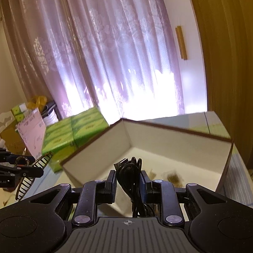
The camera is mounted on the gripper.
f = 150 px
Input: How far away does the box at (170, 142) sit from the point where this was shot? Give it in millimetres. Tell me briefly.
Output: The camera is separated from the box at (170, 142) by 418mm.
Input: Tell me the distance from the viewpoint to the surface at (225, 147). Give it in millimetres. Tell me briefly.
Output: The surface at (225, 147) lies at roughly 300mm from the camera.
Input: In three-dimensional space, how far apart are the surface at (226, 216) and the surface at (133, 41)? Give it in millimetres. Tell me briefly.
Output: distance from the surface at (226, 216) to the surface at (133, 41) is roughly 1506mm
